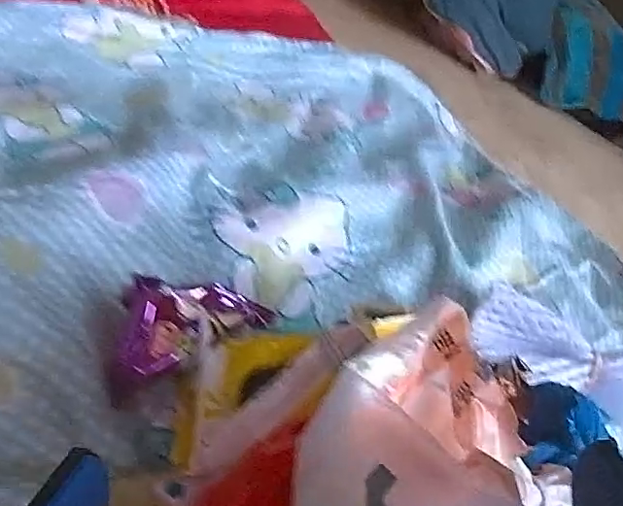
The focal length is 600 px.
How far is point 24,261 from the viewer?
0.212 meters

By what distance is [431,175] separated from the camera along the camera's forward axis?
18.17 inches

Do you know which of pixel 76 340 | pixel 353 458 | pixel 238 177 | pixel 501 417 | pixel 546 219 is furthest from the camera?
pixel 546 219

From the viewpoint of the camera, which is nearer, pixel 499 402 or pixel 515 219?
pixel 499 402

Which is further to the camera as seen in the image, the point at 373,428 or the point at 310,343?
the point at 310,343

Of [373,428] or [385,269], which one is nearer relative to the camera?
[373,428]

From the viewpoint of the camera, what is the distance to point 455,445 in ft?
0.399

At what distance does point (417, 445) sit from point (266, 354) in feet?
0.410

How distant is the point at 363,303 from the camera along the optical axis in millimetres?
324

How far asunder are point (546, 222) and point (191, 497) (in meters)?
0.388

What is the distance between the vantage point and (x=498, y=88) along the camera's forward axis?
102.5 cm

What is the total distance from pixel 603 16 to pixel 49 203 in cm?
126.6

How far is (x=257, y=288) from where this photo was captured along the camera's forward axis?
298 mm

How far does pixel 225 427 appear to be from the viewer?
199mm

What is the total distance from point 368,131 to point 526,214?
15.3 centimetres

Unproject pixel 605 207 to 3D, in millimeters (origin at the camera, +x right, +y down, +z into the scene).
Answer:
(383, -65, 716)

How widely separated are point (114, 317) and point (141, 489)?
0.076 metres

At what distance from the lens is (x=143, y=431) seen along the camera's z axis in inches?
7.95

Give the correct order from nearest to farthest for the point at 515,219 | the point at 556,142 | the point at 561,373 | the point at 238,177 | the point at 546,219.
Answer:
the point at 561,373, the point at 238,177, the point at 515,219, the point at 546,219, the point at 556,142

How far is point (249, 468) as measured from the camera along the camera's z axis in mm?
160

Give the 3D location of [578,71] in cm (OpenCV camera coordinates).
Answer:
(51.6, -36.3, 105.0)

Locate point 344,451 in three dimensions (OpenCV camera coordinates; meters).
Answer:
(0.007, 0.041, 0.120)

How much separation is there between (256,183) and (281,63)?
21.9cm
